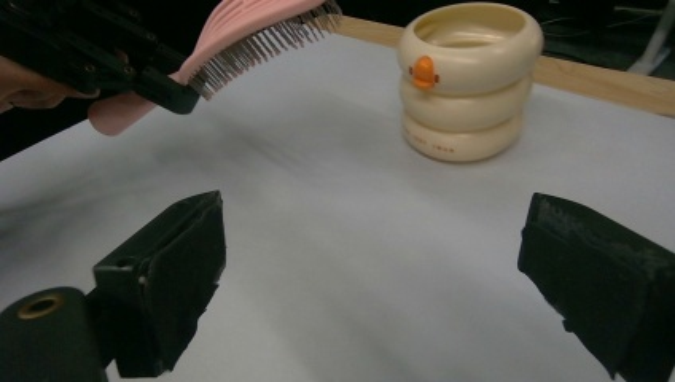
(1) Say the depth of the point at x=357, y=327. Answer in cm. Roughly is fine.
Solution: about 21 cm
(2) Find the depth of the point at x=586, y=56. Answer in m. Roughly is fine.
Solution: about 1.44 m
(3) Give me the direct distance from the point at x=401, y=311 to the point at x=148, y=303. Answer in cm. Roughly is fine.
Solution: about 18 cm
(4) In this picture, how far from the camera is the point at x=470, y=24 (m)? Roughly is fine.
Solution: about 0.29 m
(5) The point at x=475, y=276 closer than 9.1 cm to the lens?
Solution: no
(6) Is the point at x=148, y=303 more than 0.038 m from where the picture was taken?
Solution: yes
